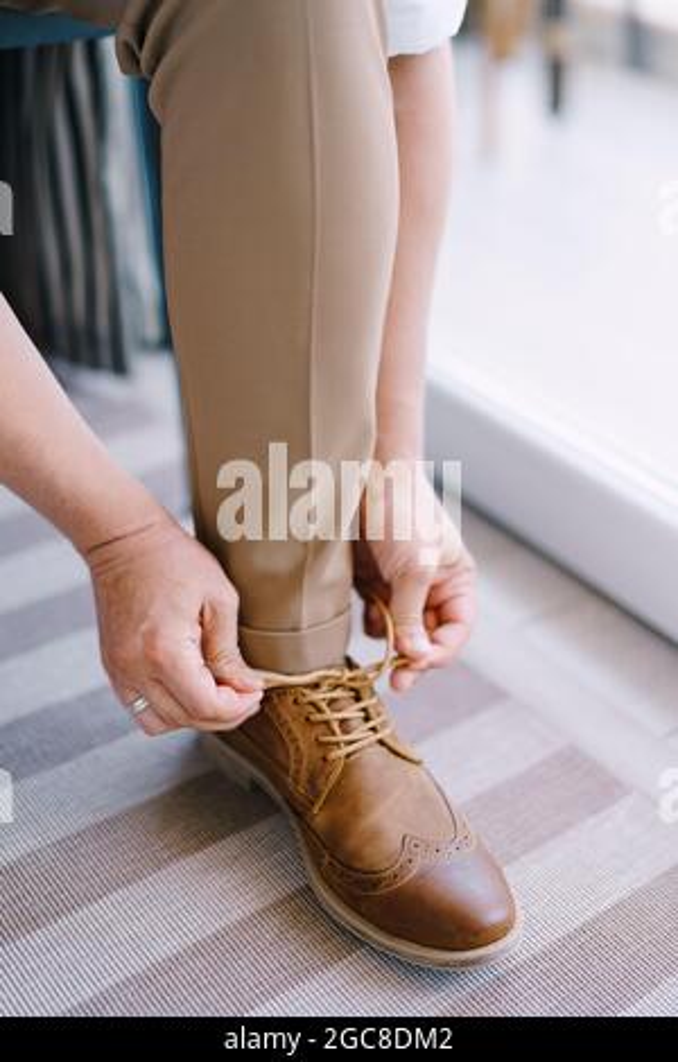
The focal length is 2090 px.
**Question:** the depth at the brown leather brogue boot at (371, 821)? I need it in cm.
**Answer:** Approx. 134.1 centimeters

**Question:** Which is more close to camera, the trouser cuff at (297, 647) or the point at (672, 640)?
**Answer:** The trouser cuff at (297, 647)

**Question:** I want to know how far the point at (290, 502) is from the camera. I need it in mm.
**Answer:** Approx. 1313 millimeters

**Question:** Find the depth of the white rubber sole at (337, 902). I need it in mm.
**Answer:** Approx. 1342 millimeters

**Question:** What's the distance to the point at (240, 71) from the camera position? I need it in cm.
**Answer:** Approx. 120.6 centimeters

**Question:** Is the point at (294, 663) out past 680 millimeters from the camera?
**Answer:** Yes

